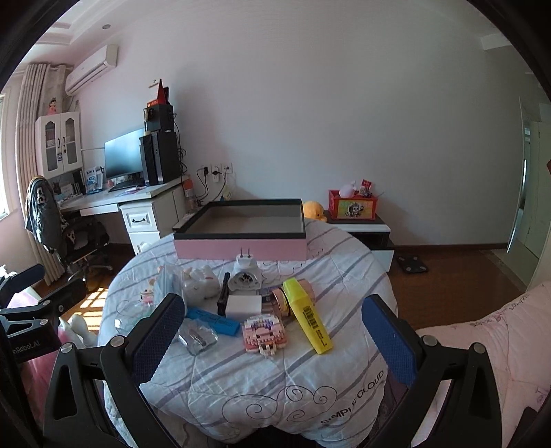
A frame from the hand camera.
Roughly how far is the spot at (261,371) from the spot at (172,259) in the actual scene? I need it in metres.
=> About 0.334 m apart.
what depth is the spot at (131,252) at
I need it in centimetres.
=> Looks like 193.1 cm.
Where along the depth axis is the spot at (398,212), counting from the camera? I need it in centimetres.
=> It's 157.0 cm away.
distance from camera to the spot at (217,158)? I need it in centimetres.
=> That's 152.6 cm.
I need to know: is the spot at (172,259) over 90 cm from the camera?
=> no
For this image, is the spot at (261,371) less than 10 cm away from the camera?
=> no
